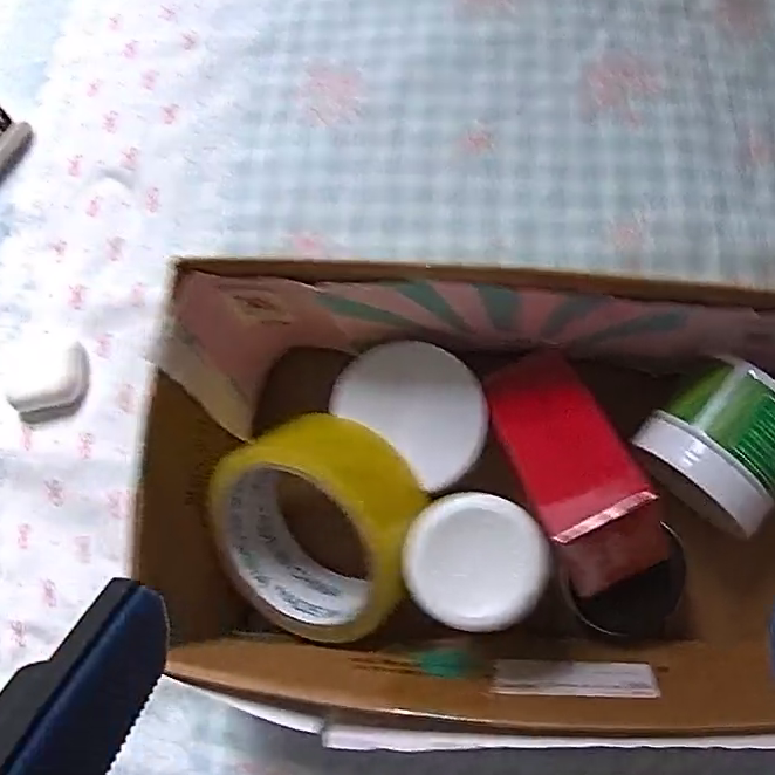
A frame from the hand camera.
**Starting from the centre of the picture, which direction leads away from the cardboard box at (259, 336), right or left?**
Right

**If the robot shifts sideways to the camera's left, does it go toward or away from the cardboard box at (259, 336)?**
Toward

